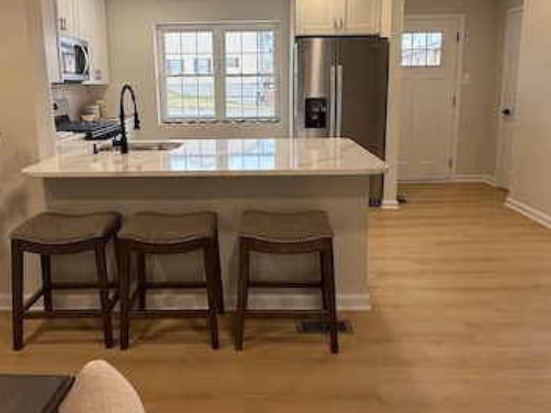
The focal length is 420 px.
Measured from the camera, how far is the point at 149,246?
6.60 feet

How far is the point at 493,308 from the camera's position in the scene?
261 centimetres

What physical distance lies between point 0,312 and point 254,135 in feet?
10.8

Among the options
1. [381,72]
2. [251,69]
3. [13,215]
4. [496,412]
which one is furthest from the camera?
[251,69]

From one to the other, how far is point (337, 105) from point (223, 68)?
169 centimetres

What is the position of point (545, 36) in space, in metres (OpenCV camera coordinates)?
(2.41, -1.54, 3.69)

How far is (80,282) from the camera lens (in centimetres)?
248

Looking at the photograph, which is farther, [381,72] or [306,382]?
[381,72]

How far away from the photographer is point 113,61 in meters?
4.81

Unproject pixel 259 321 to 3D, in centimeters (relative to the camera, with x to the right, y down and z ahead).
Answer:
(-10, 61, 247)

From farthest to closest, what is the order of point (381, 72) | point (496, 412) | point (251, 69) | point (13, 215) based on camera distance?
point (251, 69) > point (381, 72) > point (13, 215) > point (496, 412)

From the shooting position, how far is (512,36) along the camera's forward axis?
4535 millimetres

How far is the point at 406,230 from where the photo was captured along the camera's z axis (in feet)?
12.4

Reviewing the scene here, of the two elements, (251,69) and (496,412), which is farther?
(251,69)

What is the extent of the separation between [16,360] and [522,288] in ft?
9.55

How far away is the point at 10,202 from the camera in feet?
7.78

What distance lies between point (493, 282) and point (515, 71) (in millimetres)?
2840

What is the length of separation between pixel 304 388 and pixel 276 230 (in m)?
0.68

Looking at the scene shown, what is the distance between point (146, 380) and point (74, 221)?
2.74ft

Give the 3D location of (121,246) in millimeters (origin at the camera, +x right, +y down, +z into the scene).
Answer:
(-744, 177, 2047)

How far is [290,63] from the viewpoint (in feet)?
15.3

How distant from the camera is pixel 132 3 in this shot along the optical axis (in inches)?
181

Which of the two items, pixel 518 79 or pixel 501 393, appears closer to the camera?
pixel 501 393
